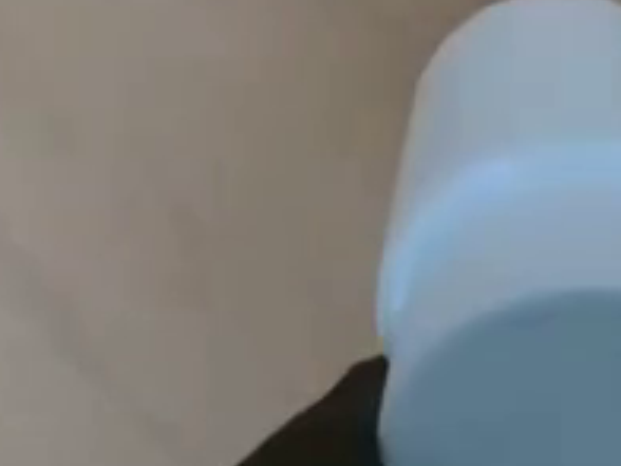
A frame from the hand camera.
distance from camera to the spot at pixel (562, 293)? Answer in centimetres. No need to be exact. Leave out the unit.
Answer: 8
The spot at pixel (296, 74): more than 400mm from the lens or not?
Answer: No.
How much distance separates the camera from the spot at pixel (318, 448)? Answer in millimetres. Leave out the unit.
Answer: 82
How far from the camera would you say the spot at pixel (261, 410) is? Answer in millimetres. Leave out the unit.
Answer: 177
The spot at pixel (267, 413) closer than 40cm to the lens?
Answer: Yes.
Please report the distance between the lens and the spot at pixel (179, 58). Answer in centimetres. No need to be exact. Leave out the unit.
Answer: 16
